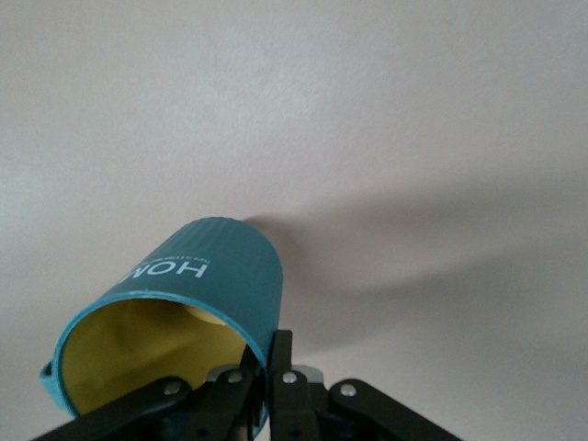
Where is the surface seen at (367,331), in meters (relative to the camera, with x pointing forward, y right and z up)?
(0.265, 0.053, -0.082)

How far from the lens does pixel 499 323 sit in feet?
0.82

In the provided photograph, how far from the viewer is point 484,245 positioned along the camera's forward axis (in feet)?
0.79

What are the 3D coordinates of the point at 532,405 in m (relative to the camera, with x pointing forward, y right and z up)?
(0.260, 0.174, -0.136)

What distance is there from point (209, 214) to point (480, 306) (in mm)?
206

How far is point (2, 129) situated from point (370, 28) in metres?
0.28

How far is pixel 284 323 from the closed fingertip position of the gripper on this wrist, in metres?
0.11

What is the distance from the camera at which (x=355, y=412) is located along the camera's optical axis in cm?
10.0

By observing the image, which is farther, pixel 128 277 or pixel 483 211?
pixel 483 211

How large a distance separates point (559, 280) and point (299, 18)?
0.809 feet

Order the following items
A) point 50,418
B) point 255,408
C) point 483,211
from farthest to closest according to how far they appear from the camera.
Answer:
point 50,418 → point 483,211 → point 255,408

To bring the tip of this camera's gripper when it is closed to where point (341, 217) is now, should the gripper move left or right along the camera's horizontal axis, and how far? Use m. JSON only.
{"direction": "right", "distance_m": 0.042}

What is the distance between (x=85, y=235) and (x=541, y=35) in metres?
0.34

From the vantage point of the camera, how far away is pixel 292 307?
26.9 cm

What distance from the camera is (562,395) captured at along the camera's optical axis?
0.838 feet

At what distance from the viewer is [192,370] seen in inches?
7.35

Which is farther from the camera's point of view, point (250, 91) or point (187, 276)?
point (250, 91)

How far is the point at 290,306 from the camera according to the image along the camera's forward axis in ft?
0.88

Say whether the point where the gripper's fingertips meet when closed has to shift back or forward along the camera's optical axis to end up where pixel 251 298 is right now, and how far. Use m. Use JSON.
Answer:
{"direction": "back", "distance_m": 0.026}

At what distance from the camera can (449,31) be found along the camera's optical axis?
0.714ft

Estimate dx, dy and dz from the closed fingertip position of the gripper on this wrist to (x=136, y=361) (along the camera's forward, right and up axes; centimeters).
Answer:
(0.6, -6.6, -0.7)

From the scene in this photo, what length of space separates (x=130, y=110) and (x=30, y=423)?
30.2cm

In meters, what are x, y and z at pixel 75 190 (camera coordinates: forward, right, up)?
(0.271, -0.170, 0.024)

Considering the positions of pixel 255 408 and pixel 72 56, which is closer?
pixel 255 408

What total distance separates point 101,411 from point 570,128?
28.0cm

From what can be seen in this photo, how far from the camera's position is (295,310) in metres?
0.27

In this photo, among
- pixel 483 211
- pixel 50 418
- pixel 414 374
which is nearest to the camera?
pixel 483 211
